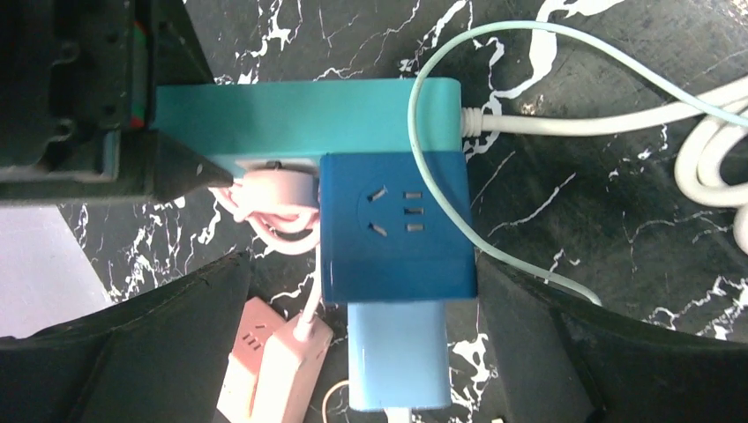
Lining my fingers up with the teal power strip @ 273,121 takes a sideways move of 3.5 cm to the left.
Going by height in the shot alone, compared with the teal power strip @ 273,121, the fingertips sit lower.
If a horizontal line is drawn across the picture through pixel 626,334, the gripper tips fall above it.
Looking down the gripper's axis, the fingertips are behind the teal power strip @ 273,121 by 4.5 cm.
